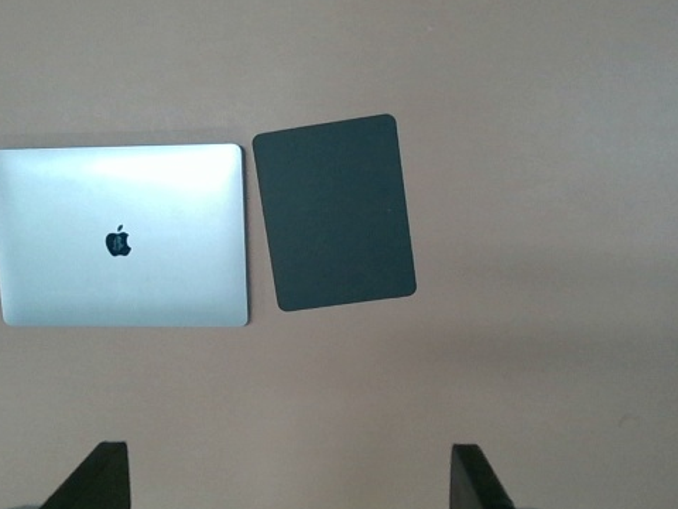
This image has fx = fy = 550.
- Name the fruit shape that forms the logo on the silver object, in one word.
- Apple
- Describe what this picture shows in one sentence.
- A closed silver laptop lies next to a dark, rounded rectangular mat on a plain beige-brown surface, with two dark gripper tips at the bottom edge.
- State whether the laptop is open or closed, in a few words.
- It is closed.
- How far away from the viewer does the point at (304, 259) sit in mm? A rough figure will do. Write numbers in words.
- Six hundred thirty-seven millimetres.
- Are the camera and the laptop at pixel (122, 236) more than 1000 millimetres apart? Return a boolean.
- False
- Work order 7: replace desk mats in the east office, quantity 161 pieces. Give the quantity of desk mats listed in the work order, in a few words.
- 161 pieces
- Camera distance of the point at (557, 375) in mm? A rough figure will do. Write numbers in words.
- Six hundred forty-seven millimetres.
